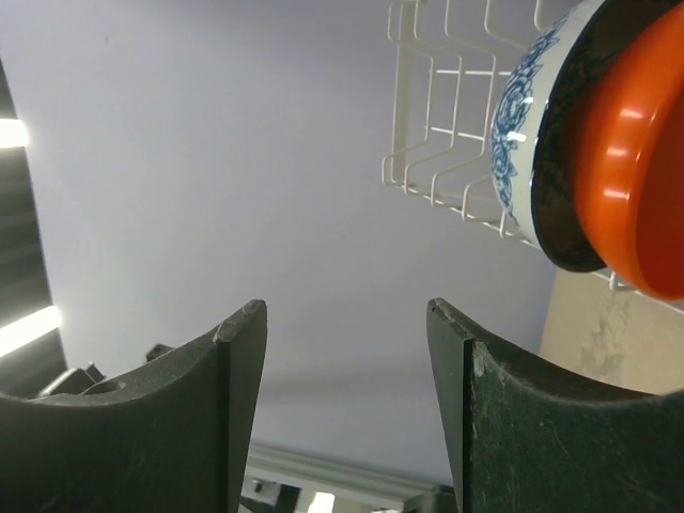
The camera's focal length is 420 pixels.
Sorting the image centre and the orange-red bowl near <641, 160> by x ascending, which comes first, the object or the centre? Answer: The centre
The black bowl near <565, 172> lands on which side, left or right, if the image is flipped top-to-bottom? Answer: Right
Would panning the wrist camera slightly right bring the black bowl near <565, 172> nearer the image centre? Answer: Yes
